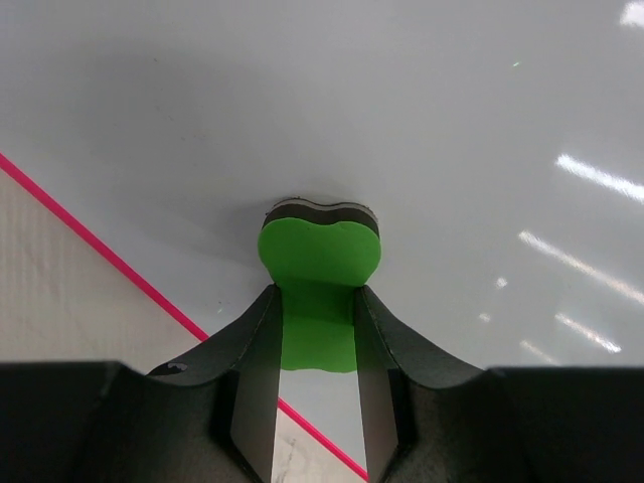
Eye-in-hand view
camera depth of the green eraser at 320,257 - 5.1 in
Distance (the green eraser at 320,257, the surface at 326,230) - 0.4 in
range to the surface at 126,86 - 5.8 in
